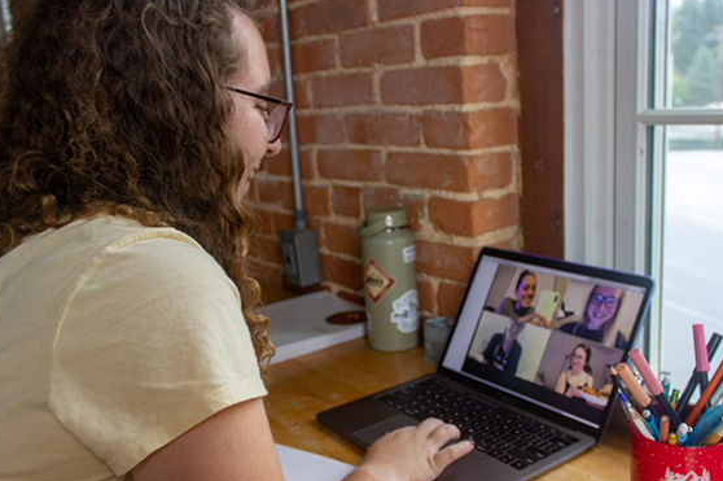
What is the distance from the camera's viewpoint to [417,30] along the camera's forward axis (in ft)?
4.56

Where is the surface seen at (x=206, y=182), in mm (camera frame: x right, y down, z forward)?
(-177, -67, 835)

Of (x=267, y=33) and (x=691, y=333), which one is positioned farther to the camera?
(x=267, y=33)

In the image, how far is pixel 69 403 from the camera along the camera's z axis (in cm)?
64

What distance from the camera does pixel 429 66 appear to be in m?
1.38

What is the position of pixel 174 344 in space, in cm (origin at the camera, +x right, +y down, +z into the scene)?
(-16, 9, 63)

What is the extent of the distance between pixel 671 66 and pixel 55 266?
38.3 inches

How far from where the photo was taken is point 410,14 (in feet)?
4.59

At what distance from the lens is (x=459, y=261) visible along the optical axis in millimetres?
1404

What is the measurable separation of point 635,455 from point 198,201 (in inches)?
23.8

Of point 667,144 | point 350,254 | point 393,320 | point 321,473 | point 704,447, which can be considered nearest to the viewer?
point 704,447

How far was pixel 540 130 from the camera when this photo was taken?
4.37ft

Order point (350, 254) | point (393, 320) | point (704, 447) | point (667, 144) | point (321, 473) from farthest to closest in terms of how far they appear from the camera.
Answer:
1. point (350, 254)
2. point (393, 320)
3. point (667, 144)
4. point (321, 473)
5. point (704, 447)

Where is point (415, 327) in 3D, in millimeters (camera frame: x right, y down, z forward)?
(110, 177, 1458)

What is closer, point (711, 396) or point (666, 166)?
point (711, 396)

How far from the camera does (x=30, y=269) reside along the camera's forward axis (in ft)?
2.33

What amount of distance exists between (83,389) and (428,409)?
2.12ft

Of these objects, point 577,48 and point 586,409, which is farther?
point 577,48

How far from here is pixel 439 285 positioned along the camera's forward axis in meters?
1.46

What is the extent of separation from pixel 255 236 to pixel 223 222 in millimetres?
1275

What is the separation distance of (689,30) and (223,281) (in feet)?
2.85

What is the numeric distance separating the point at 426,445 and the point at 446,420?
0.14 meters

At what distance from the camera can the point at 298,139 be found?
6.04 ft
